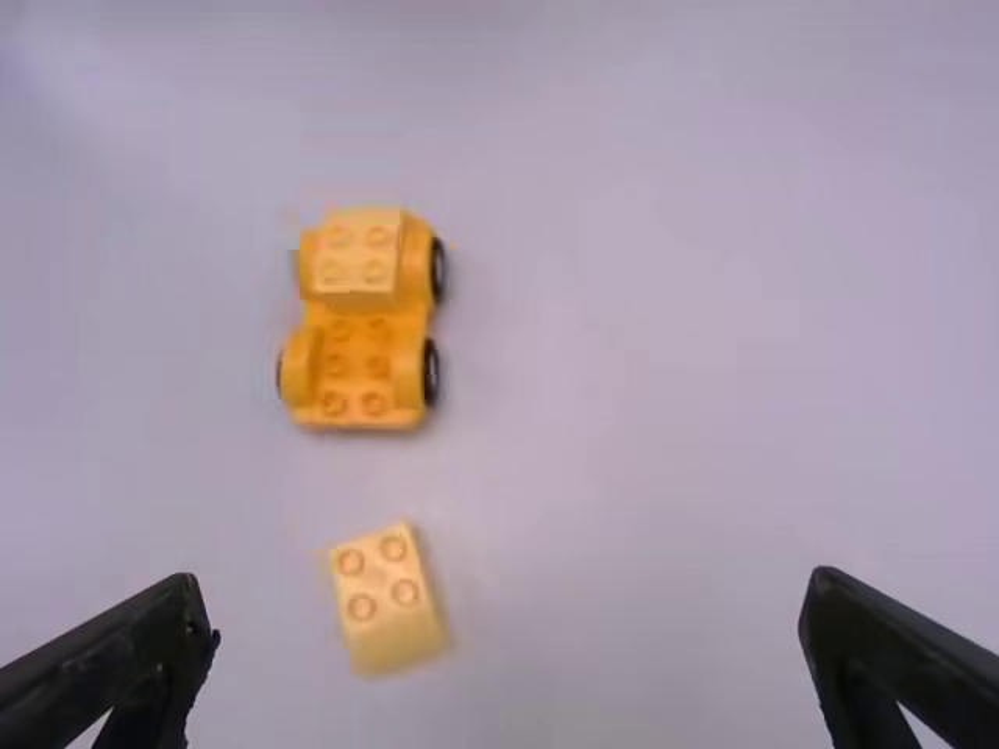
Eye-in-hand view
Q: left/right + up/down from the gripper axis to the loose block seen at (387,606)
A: 4.1 cm left, then 9.4 cm down
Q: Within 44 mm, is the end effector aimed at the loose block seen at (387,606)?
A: no
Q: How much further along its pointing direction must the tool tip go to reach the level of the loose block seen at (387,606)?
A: 9.0 cm
